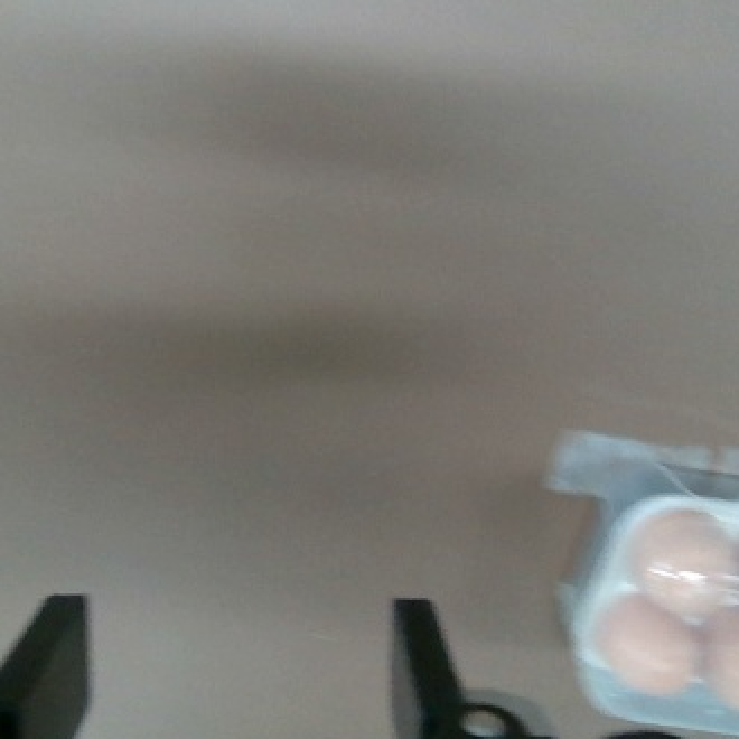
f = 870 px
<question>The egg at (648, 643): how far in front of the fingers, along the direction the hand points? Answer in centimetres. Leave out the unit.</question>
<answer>19</answer>
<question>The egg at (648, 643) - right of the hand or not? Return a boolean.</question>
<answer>true</answer>
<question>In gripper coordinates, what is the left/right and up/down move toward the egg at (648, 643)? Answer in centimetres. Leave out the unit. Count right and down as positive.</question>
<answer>[16, 10]</answer>
